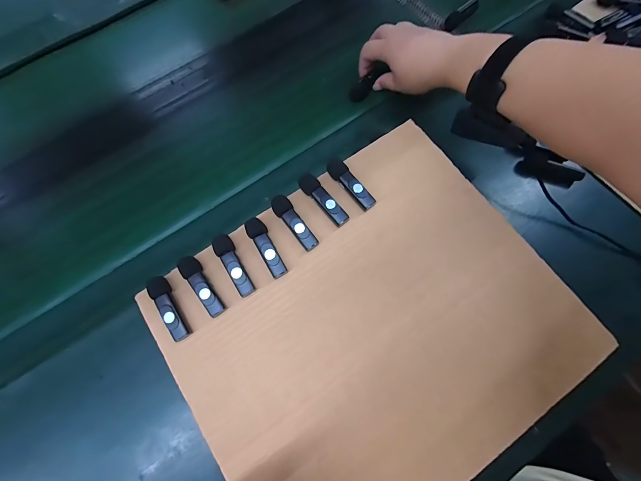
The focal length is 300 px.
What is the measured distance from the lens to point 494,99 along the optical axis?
289mm

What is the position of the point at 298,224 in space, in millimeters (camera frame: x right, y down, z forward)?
(-22, -16, 298)

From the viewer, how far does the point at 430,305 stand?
0.287m

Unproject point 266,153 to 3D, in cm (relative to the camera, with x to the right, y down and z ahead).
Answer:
(-7.4, -11.9, 41.4)

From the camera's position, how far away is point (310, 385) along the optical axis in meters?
0.271

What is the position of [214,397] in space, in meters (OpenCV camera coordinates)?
(-0.094, 0.140, 0.269)

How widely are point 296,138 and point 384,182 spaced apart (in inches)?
6.44

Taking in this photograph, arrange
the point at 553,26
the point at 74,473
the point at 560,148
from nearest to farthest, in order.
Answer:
the point at 560,148, the point at 74,473, the point at 553,26

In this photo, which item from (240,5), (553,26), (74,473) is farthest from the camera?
(240,5)

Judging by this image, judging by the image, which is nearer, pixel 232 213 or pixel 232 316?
pixel 232 316

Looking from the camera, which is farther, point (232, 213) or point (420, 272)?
point (232, 213)

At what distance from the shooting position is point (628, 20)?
1.413 feet

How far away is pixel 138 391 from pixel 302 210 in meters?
0.263

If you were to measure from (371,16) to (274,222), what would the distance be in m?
0.399

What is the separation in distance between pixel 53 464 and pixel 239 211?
1.060 ft

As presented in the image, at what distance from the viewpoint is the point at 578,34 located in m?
0.417

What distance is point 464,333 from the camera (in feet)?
0.910

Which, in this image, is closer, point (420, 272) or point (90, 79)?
point (420, 272)

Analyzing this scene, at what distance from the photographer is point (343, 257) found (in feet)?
0.991

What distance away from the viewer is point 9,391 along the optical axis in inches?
12.69

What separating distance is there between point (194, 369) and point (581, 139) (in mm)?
379

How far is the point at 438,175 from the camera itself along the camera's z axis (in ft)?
1.074

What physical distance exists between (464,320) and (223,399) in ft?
0.753
